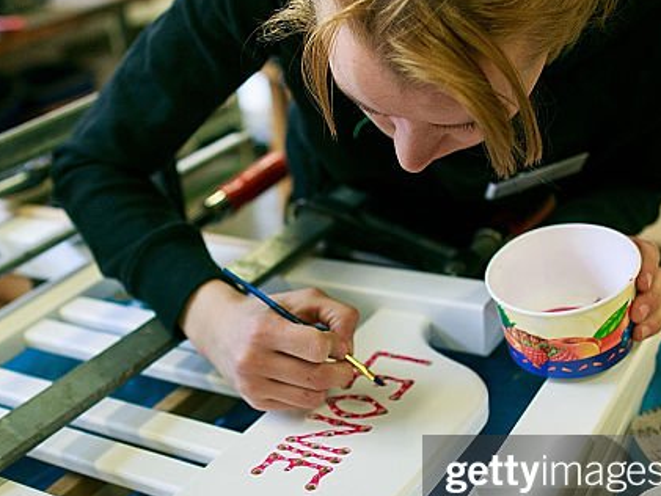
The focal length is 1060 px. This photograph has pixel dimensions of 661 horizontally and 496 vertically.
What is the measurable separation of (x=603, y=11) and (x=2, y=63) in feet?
9.69

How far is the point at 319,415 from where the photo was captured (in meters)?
0.86

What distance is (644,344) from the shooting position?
93 centimetres

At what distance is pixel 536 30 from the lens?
0.72 meters

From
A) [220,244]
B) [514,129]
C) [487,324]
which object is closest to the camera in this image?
[514,129]

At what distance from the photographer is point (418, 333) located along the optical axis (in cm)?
98

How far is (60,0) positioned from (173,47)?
2.37 meters

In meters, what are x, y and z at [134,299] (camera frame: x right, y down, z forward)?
(-0.20, 0.05, 1.10)

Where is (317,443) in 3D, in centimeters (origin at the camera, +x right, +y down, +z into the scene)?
(-1, 15, 82)

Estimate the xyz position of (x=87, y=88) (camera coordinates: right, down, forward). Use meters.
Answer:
(-0.75, -0.49, 3.25)

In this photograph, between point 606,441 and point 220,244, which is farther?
point 220,244

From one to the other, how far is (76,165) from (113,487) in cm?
35

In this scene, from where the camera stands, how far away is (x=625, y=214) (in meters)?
1.10

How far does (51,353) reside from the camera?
1.08 m

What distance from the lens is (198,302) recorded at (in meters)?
0.95

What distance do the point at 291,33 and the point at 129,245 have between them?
0.26 metres

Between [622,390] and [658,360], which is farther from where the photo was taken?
[658,360]

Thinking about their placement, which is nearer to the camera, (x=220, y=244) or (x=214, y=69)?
(x=214, y=69)

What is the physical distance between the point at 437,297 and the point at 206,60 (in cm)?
31

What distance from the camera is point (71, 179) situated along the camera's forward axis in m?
1.07

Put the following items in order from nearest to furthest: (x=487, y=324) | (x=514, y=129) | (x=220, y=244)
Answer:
(x=514, y=129) < (x=487, y=324) < (x=220, y=244)

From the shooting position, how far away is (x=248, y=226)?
229cm

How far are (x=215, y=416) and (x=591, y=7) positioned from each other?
477mm
